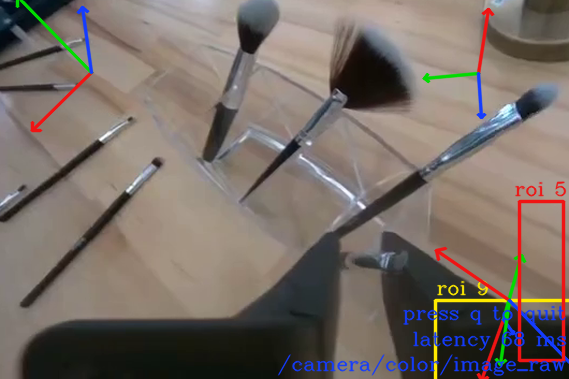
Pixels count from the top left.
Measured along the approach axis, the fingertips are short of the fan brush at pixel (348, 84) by 5 cm.
